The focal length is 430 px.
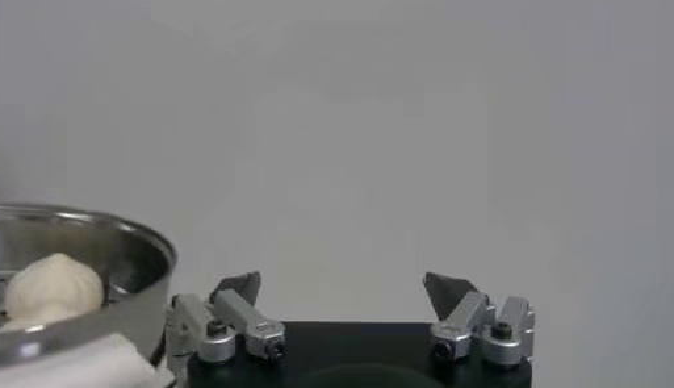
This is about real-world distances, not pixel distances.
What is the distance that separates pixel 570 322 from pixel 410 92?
0.881 ft

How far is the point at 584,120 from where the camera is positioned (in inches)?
15.05

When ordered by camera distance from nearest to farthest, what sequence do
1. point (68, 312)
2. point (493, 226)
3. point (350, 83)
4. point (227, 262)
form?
1. point (68, 312)
2. point (493, 226)
3. point (350, 83)
4. point (227, 262)

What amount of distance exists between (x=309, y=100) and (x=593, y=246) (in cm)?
33.5

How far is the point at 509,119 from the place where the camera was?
0.41 m

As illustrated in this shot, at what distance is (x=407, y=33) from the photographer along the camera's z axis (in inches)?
18.24

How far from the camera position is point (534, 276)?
0.41m

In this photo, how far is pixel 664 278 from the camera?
0.36 m

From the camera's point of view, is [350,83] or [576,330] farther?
[350,83]

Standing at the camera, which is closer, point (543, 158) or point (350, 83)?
point (543, 158)

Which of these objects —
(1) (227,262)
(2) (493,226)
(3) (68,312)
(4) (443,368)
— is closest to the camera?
(4) (443,368)

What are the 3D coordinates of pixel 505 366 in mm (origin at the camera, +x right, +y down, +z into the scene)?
(57, 59, 150)

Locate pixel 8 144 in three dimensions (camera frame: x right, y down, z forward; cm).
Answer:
(-67.5, -10.2, 85.2)

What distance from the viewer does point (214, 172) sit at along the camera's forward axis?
1.971 feet

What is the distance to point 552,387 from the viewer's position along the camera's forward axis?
408 mm

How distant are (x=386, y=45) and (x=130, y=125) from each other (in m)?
0.45

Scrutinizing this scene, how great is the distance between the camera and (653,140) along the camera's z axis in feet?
1.18

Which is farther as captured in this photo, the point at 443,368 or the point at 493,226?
the point at 493,226

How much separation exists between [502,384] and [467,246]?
0.31 meters

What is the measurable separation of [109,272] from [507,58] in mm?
458

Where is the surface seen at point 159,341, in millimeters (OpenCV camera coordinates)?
(-136, 112, 327)

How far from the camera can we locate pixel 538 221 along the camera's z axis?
404 millimetres

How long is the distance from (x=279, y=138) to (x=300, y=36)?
0.13m
